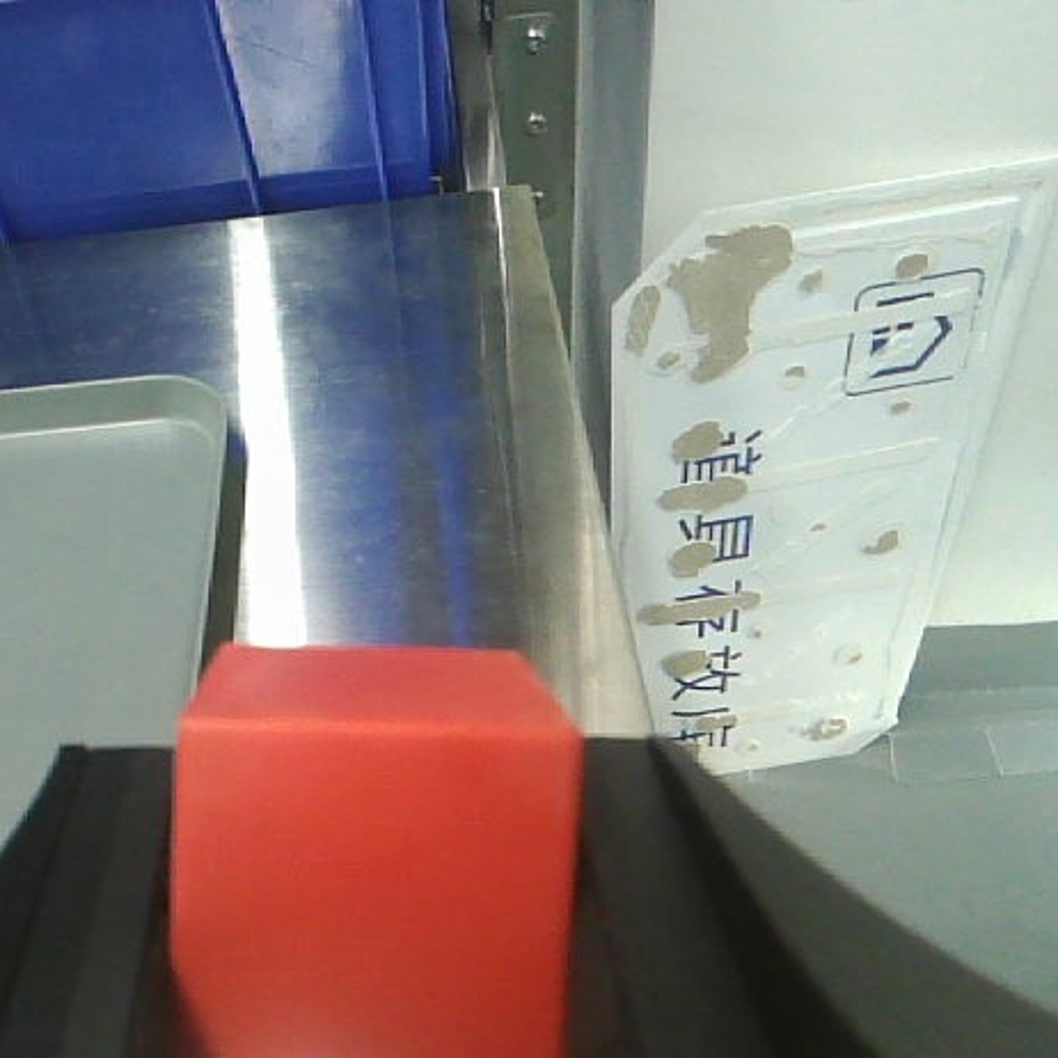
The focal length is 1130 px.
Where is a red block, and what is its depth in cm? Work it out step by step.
Pixel: (376, 800)
Edges: (172, 871), (571, 876)
Size in the image = √((571 − 172)² + (876 − 871)²) = 399 px
Actual size ≈ 3.4 cm
Distance = focal length × actual size ÷ size in the image = 1130 × 3.4 ÷ 399 = 9.6 cm
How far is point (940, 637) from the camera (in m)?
1.096
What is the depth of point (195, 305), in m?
0.513
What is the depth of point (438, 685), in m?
0.107
